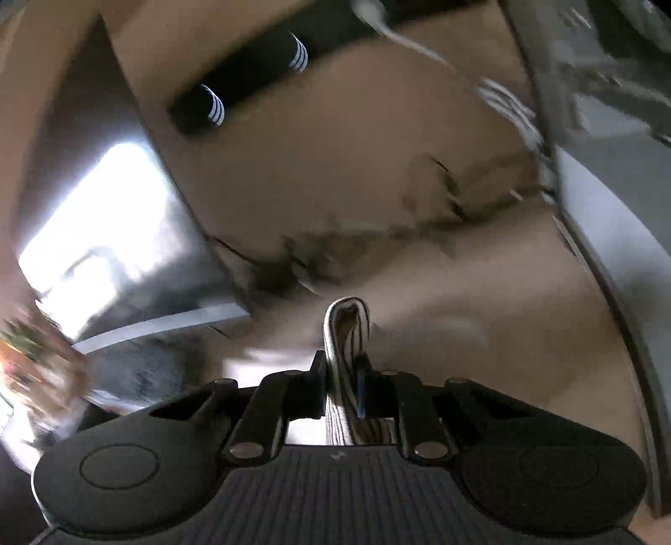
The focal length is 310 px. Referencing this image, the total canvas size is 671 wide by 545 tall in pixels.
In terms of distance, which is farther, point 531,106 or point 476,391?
point 531,106

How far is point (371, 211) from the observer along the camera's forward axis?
0.447 meters

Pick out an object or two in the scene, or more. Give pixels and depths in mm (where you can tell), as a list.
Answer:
- black bar [243,84]: 360 mm
- striped garment [345,323]

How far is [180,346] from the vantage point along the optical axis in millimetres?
439

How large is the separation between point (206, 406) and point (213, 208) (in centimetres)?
52.1

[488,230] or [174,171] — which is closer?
[488,230]

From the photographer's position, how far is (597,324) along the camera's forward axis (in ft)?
0.686

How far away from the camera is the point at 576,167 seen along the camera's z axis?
22.6 cm

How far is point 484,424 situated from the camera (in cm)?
6.2

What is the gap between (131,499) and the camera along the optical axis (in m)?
0.035

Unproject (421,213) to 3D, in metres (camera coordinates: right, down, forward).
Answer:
(0.114, -0.103, 0.423)

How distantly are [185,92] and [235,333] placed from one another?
0.407 m

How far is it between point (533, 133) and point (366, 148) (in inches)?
8.93

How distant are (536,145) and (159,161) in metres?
0.442

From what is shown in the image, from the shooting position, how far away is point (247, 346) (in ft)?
1.454

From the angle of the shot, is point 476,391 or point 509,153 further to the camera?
point 509,153

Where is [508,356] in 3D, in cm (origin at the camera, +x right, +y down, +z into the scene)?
(14.8, 6.2, 24.2)

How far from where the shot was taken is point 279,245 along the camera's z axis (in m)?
0.536
